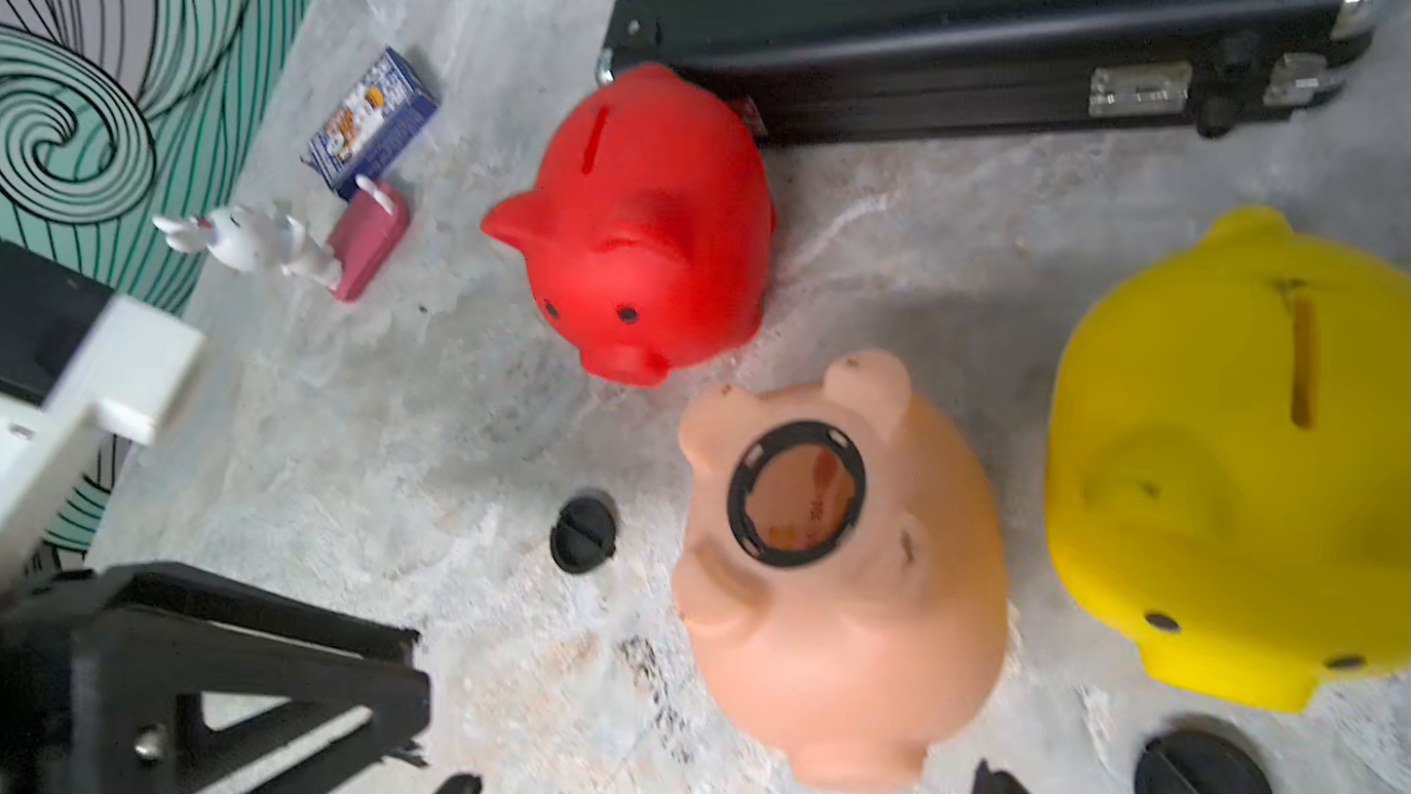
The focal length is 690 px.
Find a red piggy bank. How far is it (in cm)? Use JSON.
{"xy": [641, 229], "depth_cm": 24.5}
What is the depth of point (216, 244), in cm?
39.3
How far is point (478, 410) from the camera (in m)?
0.387
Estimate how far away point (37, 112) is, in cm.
50.4
